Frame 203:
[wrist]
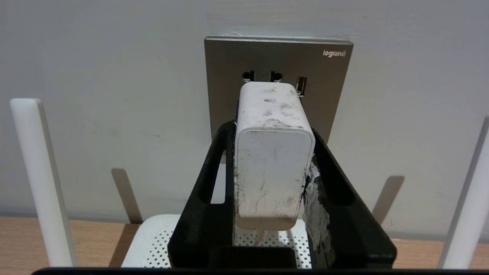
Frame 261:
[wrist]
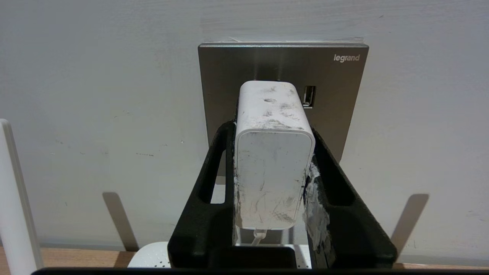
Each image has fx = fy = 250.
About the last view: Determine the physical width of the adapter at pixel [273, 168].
I'd say 29 mm.
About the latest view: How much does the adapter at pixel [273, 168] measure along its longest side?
About 70 mm, I think.
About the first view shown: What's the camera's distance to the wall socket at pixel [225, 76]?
It's about 151 mm away.
